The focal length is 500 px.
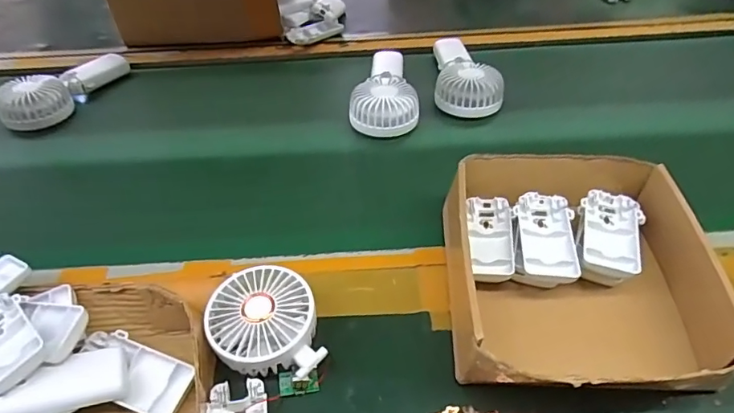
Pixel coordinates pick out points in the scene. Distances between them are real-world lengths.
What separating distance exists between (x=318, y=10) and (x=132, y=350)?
0.607 m

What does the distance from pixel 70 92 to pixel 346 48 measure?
0.402 metres

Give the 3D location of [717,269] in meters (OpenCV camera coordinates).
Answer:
(0.264, 0.047, 0.375)

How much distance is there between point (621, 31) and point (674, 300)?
520 millimetres

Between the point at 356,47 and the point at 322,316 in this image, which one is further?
the point at 356,47

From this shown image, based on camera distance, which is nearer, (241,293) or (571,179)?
(241,293)

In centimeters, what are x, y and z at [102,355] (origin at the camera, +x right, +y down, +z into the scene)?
(-20.7, 11.7, 39.1)

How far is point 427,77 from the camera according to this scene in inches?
27.36

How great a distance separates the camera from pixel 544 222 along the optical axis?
0.464 metres

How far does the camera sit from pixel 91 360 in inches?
15.18

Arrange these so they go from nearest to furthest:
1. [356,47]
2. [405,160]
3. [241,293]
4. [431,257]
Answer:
[241,293] < [431,257] < [405,160] < [356,47]

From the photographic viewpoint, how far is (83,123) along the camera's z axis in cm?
69.0

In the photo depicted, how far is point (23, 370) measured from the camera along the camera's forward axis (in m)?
0.358

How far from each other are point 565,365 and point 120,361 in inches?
14.15

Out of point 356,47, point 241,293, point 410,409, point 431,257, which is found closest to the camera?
point 410,409

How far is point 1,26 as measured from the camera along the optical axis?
3.034ft

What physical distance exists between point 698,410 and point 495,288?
17.1 cm

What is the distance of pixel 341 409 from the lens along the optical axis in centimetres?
38.7

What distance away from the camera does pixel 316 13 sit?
2.670 ft

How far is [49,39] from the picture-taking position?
2.998ft

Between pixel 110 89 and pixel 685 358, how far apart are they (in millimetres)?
775

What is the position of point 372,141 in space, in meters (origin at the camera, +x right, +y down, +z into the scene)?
(0.006, -0.080, 0.614)

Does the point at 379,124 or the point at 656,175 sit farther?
the point at 379,124
